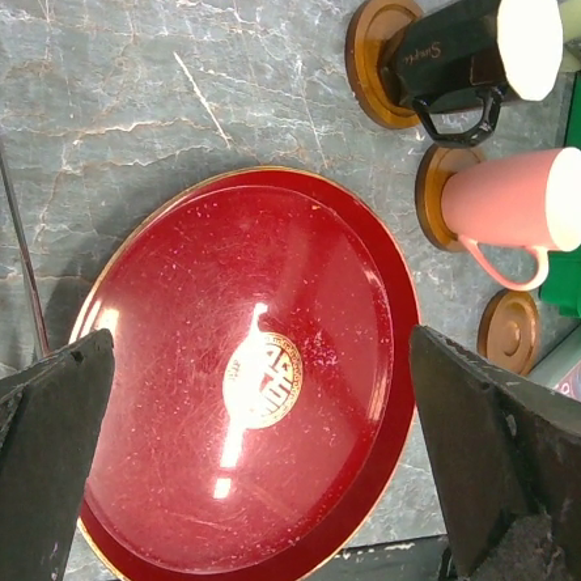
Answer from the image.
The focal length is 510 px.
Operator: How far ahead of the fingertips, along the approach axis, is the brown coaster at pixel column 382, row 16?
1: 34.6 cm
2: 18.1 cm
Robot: 1
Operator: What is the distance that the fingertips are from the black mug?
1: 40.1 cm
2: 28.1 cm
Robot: 2
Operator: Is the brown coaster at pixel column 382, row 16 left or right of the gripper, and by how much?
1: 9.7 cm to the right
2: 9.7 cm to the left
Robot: 1
